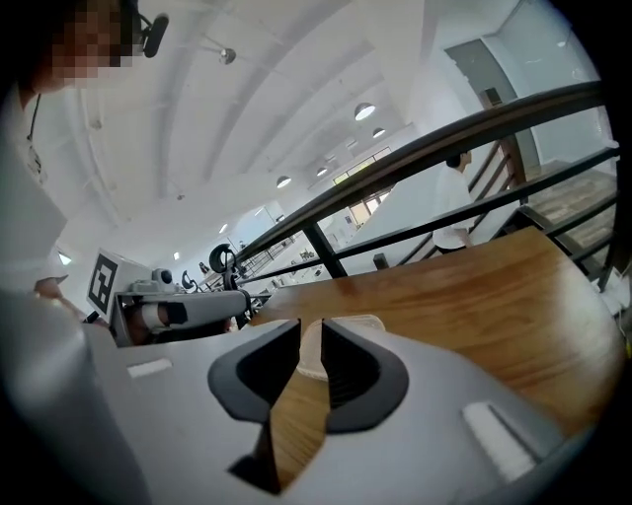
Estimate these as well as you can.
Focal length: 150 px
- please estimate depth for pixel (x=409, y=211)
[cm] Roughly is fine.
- It's 155 cm away.
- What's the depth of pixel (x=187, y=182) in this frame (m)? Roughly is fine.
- The depth is 3.49 m.
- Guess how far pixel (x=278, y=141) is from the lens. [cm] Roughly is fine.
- Roughly 432 cm.
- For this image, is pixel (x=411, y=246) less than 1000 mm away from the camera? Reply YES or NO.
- NO.
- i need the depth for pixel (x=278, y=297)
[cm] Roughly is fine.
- That's 70 cm.
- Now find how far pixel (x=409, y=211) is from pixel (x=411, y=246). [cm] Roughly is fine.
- roughly 45 cm
